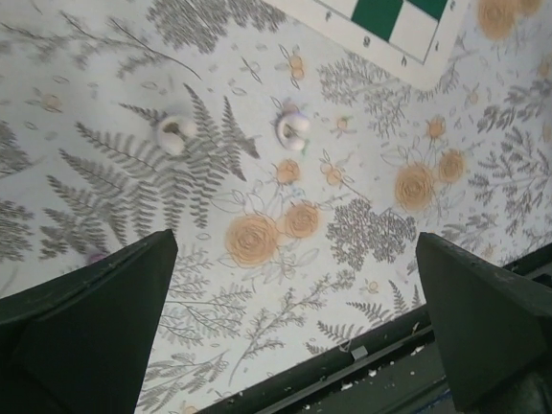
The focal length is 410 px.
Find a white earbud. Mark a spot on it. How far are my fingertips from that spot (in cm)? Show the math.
Where the fingertips would meet: at (293, 240), depth ≈ 14.9 cm
White earbud: at (293, 124), depth ≈ 29.8 cm
Ahead = object depth - fingertip depth = 29.8 - 14.9 = 14.9 cm
Right of the fingertips ≈ -0.2 cm
Down from the fingertips ≈ -6.5 cm
Distance = sqrt(ahead^2 + right^2 + down^2) = sqrt(14.9^2 + (-0.2)^2 + (-6.5)^2) = 16.3 cm
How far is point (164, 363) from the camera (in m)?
0.295
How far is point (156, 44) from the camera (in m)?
0.267
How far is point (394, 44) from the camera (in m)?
0.328
